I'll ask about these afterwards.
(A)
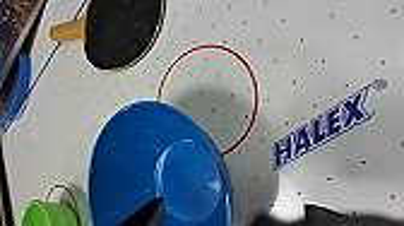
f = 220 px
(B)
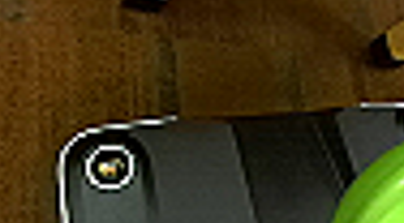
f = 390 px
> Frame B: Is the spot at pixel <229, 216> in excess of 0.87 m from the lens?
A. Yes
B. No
B.
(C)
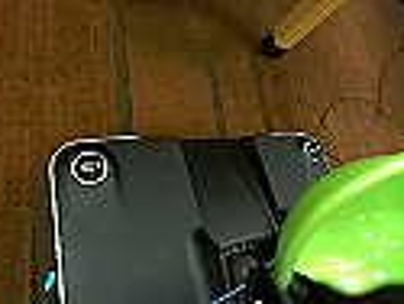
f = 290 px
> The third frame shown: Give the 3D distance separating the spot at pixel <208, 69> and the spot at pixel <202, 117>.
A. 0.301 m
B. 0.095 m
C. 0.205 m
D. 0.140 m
C.
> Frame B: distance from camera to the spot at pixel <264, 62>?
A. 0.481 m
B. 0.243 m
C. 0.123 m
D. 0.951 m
D.
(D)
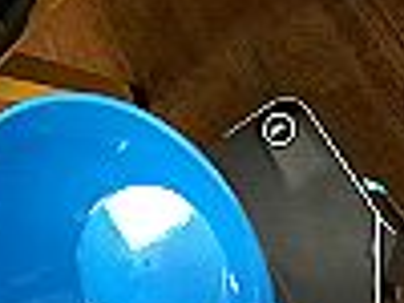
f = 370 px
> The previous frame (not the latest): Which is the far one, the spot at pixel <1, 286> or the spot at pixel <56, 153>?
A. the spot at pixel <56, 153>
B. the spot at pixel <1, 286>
B.
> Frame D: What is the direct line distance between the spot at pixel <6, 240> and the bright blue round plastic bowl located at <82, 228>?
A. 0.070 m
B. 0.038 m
B.
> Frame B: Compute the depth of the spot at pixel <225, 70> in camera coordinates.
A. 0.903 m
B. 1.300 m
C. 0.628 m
A.
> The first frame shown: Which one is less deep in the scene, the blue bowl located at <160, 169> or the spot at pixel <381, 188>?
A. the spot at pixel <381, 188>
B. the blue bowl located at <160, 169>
A.
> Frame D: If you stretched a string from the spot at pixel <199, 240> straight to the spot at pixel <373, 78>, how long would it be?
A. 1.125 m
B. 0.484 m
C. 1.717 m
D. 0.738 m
D.
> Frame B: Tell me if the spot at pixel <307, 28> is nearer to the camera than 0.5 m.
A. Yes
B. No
B.
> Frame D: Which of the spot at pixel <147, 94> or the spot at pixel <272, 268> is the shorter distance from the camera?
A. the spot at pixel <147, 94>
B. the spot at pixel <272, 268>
B.
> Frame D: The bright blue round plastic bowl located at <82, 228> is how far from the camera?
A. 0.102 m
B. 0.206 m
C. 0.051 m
B.
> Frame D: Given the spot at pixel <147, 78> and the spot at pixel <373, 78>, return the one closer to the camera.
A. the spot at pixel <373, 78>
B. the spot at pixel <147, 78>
A.
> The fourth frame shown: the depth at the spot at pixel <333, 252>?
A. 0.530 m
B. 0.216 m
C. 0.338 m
A.
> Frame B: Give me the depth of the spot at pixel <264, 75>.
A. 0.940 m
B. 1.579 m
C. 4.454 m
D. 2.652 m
A.
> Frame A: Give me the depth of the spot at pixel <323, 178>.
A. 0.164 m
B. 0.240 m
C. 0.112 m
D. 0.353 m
A.
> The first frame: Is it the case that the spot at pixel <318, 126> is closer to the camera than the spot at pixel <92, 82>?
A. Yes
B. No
A.
